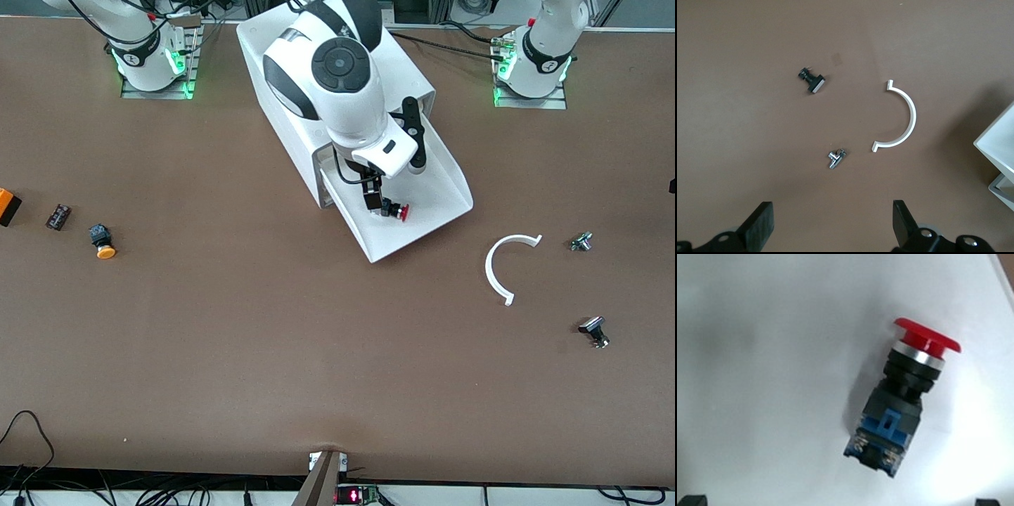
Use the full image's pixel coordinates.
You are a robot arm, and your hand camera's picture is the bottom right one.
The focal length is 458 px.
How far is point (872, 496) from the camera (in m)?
0.263
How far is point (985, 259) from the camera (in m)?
0.265
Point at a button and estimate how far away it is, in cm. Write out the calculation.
Location: (902, 399)
Opposite edges: (867, 466), (931, 330)
Span in the image = sqrt((931 - 867)^2 + (466 - 330)^2) = 150 px
True span: about 7.6 cm
Distance from the camera = focal length * true span / span in the image = 458 * 7.6 / 150 = 23.2 cm
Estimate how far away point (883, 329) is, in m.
0.266
